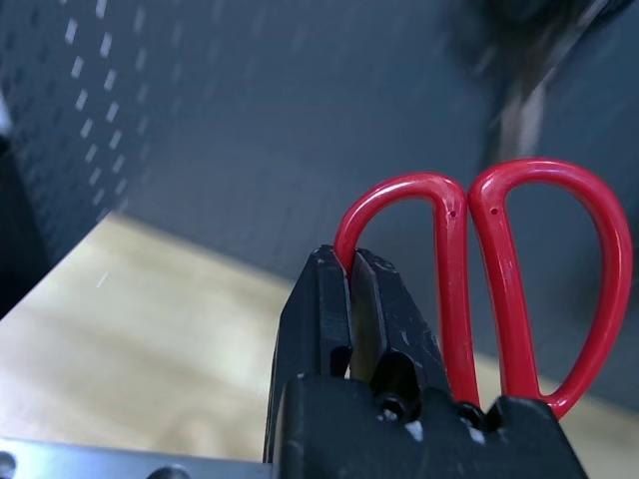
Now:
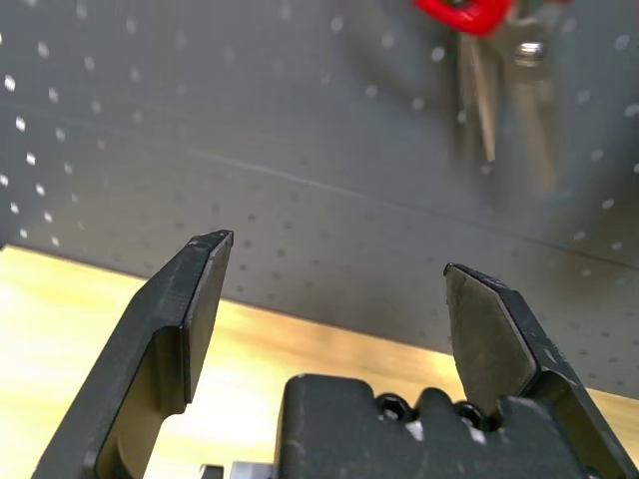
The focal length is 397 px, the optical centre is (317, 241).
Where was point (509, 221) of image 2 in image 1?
[547, 247]
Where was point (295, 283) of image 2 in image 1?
hidden
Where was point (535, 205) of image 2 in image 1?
[571, 238]
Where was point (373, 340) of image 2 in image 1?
hidden
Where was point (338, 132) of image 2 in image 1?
[419, 160]
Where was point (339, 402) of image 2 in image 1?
on the gripper
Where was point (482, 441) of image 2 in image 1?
on the gripper
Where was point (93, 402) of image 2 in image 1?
on the gripper
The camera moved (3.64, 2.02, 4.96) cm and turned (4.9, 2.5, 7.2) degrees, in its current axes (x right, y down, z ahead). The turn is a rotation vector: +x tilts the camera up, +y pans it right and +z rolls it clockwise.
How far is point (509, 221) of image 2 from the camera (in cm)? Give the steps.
In image 1: (547, 247)
Lens distortion: small
Without the rotation = (547, 247) rotated by (-4.9, -2.5, -7.2) degrees = (526, 253)
Parallax in y = 253 - 221 = 32 px
Pixels from centre = 253 - 241 = 12 px
Depth = (focal length × move down - pixels from centre × move ahead) / parallax = (397 × 2.02 - 12 × 4.96) / 32 = (801.94 - 59.52) / 32 = 742.42 / 32 = 23.2 cm
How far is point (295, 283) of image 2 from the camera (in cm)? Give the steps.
In image 1: hidden, so can't triangulate
Estimated depth ≈ 28.2 cm
